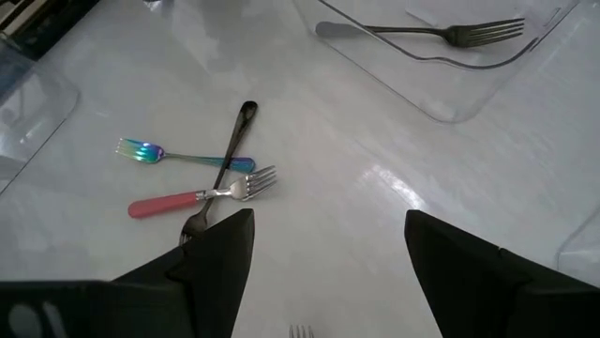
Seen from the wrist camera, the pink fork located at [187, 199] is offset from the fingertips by 141 millimetres left.
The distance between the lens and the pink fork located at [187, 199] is 342 millimetres.
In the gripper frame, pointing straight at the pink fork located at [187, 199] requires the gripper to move down.
